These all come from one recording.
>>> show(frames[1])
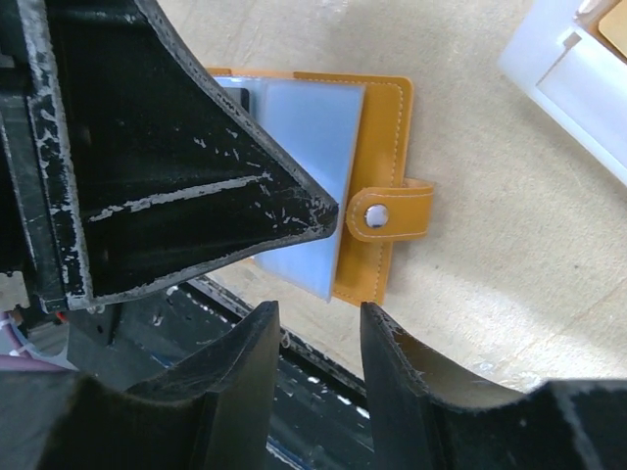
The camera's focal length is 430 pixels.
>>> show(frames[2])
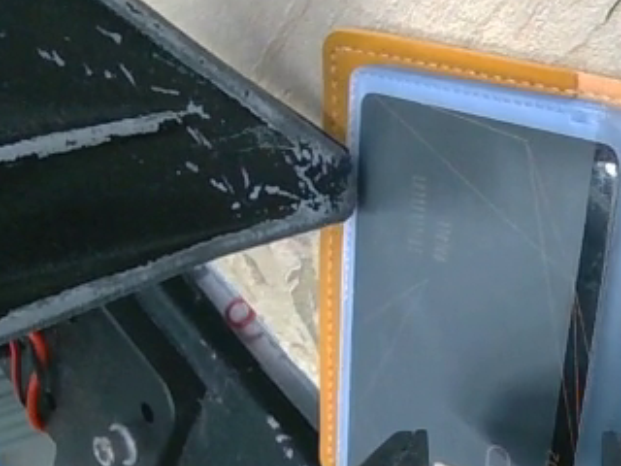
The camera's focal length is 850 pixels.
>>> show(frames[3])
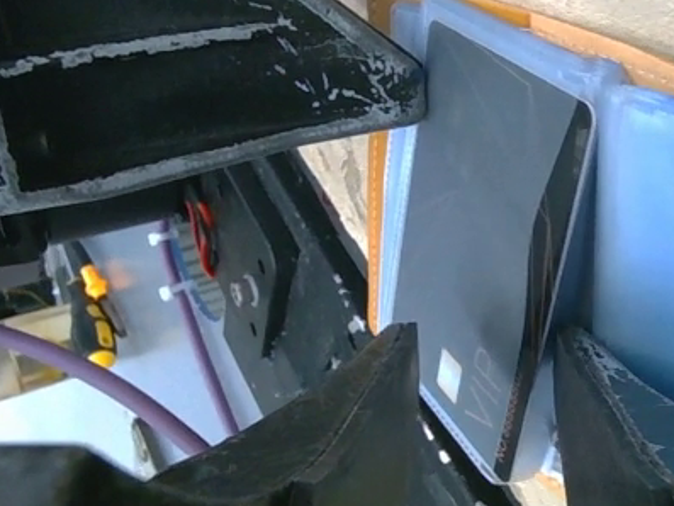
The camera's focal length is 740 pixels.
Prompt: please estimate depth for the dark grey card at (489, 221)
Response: 145mm

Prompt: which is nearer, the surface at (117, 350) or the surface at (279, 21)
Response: the surface at (279, 21)

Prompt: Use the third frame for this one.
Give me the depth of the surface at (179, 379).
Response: 505mm

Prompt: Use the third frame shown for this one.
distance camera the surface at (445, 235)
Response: 161mm

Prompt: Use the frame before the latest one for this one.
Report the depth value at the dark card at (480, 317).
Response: 149mm

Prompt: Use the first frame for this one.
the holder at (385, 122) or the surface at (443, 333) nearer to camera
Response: the holder at (385, 122)

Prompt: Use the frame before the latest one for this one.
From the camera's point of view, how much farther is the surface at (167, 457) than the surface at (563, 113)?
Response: 120mm

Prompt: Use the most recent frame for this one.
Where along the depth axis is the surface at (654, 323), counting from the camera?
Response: 111mm

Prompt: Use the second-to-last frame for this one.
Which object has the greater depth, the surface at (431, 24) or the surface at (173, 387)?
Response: the surface at (173, 387)

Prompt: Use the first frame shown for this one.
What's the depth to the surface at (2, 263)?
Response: 87mm

